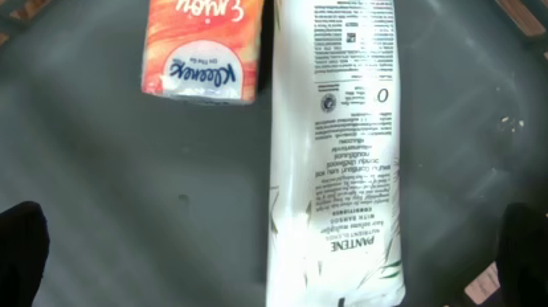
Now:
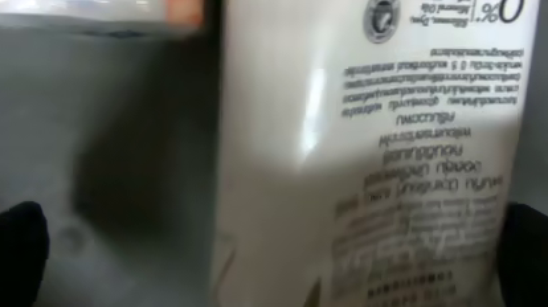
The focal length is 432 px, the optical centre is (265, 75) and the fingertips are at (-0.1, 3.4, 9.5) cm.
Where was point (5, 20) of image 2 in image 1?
[176, 97]
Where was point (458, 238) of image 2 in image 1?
[372, 192]
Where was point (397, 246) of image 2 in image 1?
[344, 194]
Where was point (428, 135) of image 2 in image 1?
[353, 148]
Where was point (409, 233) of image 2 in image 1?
[349, 189]
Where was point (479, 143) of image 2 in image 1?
[376, 151]
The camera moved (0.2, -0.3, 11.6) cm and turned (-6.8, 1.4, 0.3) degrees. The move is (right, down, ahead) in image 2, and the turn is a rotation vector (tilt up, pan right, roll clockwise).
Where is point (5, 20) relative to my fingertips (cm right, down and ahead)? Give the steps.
Match in image 1: (176, 97)
Lens distortion: small
With the camera's turn undone = (176, 97) rotated by (6.8, -1.4, -0.3) degrees = (165, 46)
Shift in x = 165 − 5 = 160 px
Pixels from centre = 165 − 265 = -100 px
Depth = (focal length × move right − pixels from centre × move ahead) / shift = (432 × 0.2 − (-100) × 11.6) / 160 = (86.4 − (-1160)) / 160 = 1246.4 / 160 = 7.8 cm
Right of the camera = (x − centre x) × depth / focal length = (5 − 265) × 7.8 / 432 = -4.7 cm
Down from the camera = (y − centre y) × depth / focal length = (20 − 75) × 7.8 / 432 = -1.0 cm
Offset = (right, down, depth) − fingertips = (-4.7, -1.0, 7.8) − (-0.1, 3.4, 9.5) = (-4.6, -4.4, -1.7) cm
If I closed now, would that point be between the fingertips? no
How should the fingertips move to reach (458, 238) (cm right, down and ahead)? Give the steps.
Match in image 1: (372, 192)
Lens distortion: small
With the camera's turn undone = (372, 192) rotated by (6.8, -1.4, -0.3) degrees = (359, 137)
Shift in y = 137 − 238 = -101 px
Pixels from centre = 137 − 75 = 62 px
Depth = (focal length × move down − pixels from centre × move ahead) / shift = (432 × (-0.3) − 62 × 11.6) / (-101) = (-129.6 − 719.2) / (-101) = -848.8 / (-101) = 8.4 cm
Right of the camera = (x − centre x) × depth / focal length = (458 − 265) × 8.4 / 432 = 3.8 cm
Down from the camera = (y − centre y) × depth / focal length = (238 − 75) × 8.4 / 432 = 3.2 cm
Offset = (right, down, depth) − fingertips = (3.8, 3.2, 8.4) − (-0.1, 3.4, 9.5) = (3.9, -0.2, -1.1) cm
If I closed now, would that point be between the fingertips? maybe
